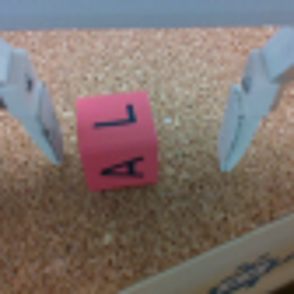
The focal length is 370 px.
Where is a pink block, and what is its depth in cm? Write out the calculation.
Position in the image: (117, 134)
Endpoints: (111, 94), (123, 184)
Apparent span = √((123 − 111)² + (184 − 94)²) = 91 px
Physical span ≈ 4.4 cm
Distance from the camera = focal length × physical span / apparent span = 370 × 4.4 / 91 = 17.9 cm
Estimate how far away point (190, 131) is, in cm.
21.1
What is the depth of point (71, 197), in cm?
18.5
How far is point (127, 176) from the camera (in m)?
0.179
